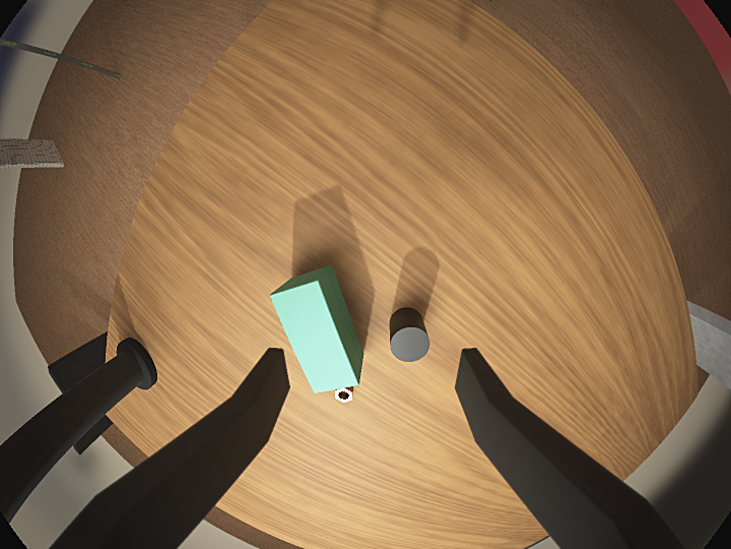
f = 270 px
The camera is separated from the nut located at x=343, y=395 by 29.4 cm.
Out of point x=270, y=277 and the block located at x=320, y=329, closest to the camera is the block located at x=320, y=329.
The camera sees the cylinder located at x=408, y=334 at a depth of 22.2 cm.
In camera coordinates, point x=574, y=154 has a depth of 21.4 cm.
